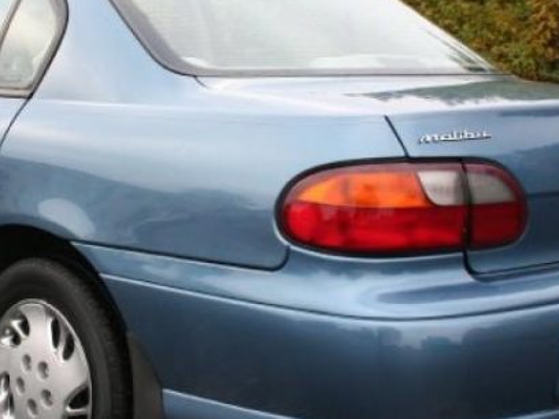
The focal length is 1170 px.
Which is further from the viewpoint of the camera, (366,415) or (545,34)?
(545,34)

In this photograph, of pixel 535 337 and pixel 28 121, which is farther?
pixel 28 121

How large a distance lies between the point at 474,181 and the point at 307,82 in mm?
594

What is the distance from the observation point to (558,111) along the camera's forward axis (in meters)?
2.90

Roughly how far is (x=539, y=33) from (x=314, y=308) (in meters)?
7.28

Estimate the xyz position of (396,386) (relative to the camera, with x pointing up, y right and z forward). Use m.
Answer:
(-0.37, 0.24, 2.47)

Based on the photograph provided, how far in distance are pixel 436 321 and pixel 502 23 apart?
7389 millimetres

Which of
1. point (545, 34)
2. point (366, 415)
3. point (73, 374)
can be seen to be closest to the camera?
point (366, 415)

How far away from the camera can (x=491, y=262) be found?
106 inches

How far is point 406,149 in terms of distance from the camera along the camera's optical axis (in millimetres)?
2581

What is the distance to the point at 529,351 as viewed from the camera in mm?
2623

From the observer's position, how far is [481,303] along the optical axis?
2.59 meters

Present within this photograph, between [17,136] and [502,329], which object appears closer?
[502,329]

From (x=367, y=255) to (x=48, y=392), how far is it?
1035 millimetres

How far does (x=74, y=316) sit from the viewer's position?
2.96m

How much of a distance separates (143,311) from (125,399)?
27 centimetres

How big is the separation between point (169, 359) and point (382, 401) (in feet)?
1.79

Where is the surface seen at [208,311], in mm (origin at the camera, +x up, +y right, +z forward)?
(-232, -161, 2648)

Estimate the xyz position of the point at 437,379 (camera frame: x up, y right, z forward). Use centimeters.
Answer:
(-36, 33, 249)

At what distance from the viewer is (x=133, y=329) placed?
111 inches

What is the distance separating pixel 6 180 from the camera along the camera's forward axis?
3096 mm

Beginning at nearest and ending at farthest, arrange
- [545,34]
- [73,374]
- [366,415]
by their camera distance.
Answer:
1. [366,415]
2. [73,374]
3. [545,34]

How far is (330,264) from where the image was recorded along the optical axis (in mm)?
2547
